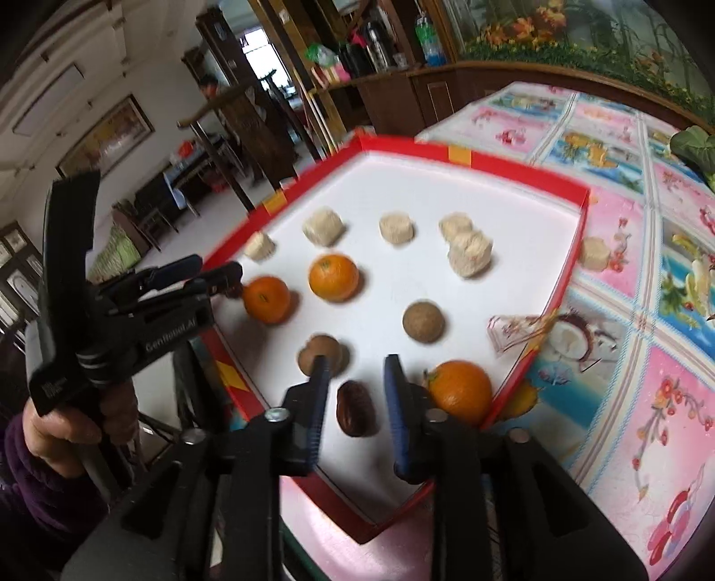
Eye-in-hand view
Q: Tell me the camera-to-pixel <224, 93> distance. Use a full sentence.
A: The distance between the lens and pixel <224, 93> is 75 centimeters.
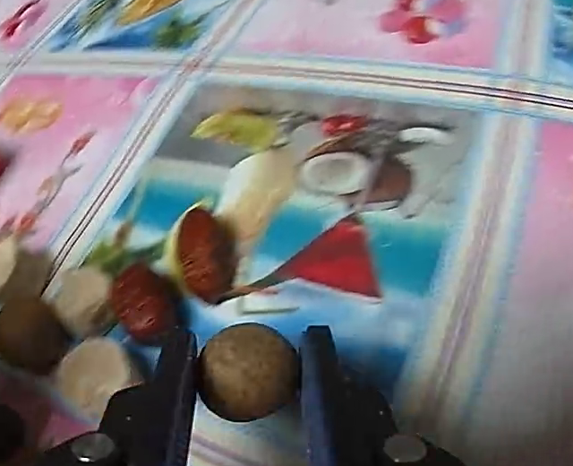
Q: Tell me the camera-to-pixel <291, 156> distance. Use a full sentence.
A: The distance between the lens and pixel <291, 156> is 20 centimeters.
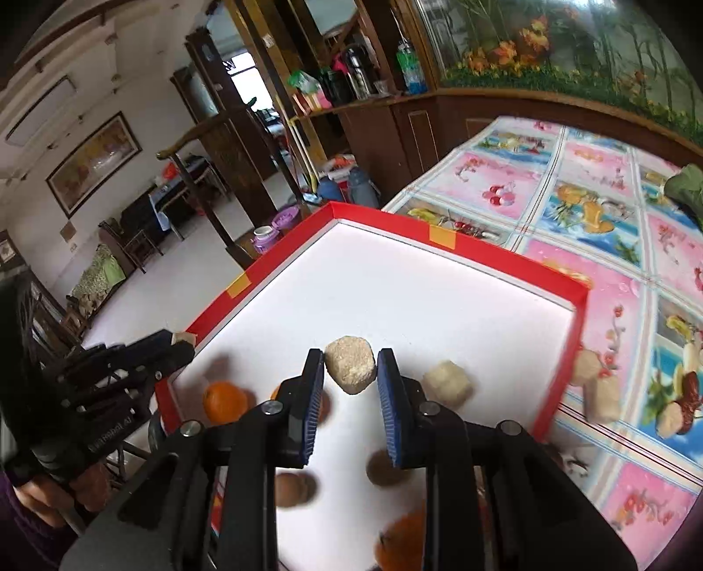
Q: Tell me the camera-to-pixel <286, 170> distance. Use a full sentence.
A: The distance between the lens and pixel <286, 170> is 106 centimeters.
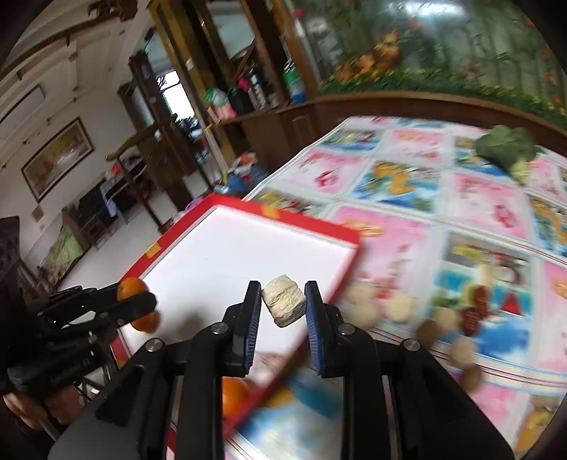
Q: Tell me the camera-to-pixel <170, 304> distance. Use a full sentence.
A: The distance between the lens and pixel <170, 304> is 23 centimeters.
